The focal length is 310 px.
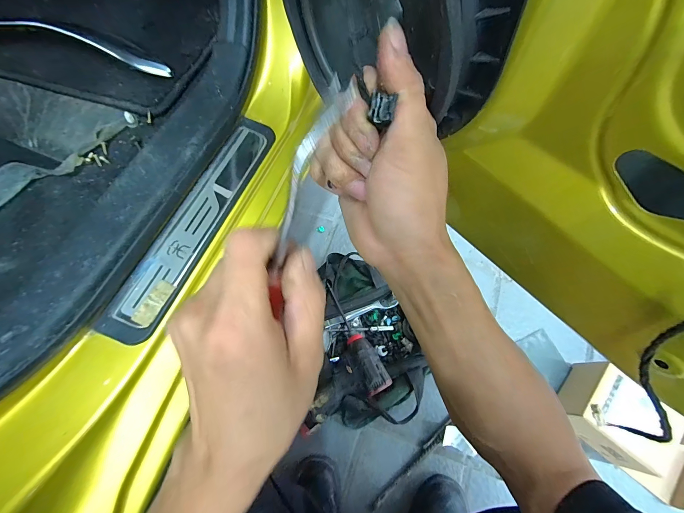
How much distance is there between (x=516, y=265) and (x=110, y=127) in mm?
539

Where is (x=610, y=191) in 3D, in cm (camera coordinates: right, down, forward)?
(16.8, -4.1, 19.3)

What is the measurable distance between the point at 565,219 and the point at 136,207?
15.43 inches

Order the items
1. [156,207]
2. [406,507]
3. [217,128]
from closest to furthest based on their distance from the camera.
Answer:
1. [156,207]
2. [217,128]
3. [406,507]

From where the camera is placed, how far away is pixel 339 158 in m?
0.19

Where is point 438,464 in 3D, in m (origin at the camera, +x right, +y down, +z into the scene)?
(0.187, 0.402, 0.594)

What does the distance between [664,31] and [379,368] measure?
0.55 metres

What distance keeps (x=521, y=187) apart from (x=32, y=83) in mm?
679

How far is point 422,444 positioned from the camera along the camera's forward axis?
61.0 centimetres

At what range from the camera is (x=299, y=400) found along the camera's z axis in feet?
0.51

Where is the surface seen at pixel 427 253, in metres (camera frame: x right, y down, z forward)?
(0.052, -0.002, 0.186)

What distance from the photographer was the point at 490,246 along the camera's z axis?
288mm

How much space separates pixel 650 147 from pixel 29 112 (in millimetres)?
697

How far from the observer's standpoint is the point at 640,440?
583 millimetres

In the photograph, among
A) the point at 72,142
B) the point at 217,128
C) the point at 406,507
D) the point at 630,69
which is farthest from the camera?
the point at 406,507

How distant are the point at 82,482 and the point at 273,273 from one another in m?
0.27

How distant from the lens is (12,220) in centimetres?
33.3

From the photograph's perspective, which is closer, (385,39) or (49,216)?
(385,39)

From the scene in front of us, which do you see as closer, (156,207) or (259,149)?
(156,207)

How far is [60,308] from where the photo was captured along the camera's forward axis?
11.00 inches

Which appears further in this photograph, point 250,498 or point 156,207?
point 156,207

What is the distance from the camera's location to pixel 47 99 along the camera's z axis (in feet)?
1.49

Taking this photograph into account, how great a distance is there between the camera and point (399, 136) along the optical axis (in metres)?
0.16
